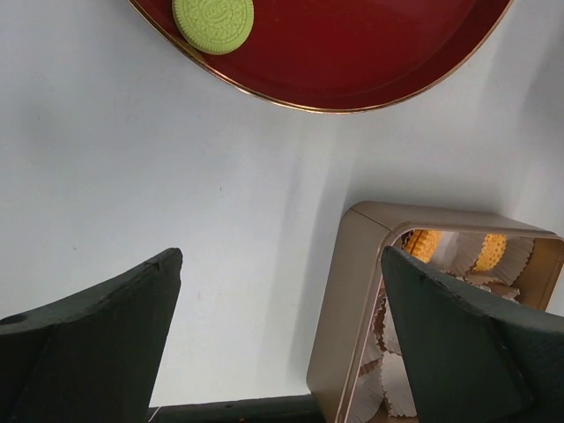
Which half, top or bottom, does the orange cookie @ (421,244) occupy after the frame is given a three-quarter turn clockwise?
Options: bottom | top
top
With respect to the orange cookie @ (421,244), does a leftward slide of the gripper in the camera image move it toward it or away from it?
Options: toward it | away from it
away from it
